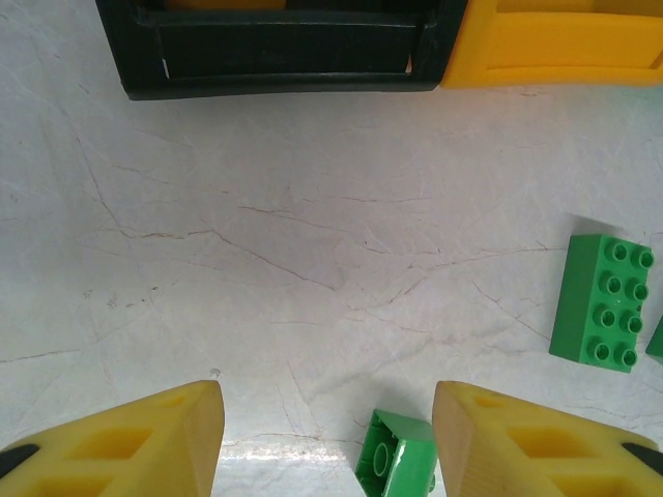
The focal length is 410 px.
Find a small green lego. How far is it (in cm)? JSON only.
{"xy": [604, 292], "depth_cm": 19.2}
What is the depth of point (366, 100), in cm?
19.0
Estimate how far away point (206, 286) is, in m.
0.173
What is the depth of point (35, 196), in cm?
15.9
